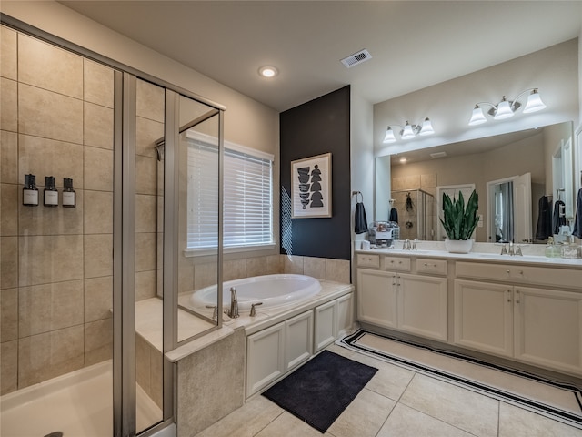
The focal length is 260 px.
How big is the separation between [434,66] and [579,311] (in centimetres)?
239

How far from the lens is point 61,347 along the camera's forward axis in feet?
6.05

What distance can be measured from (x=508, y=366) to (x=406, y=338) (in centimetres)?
82

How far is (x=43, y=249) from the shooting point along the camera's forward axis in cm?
179

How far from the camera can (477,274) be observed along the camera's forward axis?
226 cm

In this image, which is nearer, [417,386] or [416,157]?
[417,386]

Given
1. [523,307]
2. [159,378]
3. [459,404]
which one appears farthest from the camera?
[523,307]

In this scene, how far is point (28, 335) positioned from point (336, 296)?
239 cm

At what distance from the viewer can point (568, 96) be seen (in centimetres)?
228

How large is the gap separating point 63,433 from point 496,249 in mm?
3624

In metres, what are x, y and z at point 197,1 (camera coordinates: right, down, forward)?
(-0.65, -1.51, 1.80)

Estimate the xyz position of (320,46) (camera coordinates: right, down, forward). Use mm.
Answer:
(260, -1510, 2279)

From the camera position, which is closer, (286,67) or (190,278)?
(190,278)

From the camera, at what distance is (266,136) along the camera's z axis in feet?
11.3

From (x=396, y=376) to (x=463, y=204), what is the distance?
5.88ft

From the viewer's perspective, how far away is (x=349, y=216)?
293 centimetres

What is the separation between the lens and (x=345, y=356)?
7.75ft

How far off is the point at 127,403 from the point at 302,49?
2838 millimetres

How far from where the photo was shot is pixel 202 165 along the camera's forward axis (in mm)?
1907

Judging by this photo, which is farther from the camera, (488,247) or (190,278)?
(488,247)

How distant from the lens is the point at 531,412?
5.46 feet

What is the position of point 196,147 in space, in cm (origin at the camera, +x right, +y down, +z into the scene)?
(-67, -50, 184)

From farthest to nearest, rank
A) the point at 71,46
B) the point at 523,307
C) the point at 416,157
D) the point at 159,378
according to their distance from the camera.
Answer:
the point at 416,157
the point at 523,307
the point at 159,378
the point at 71,46
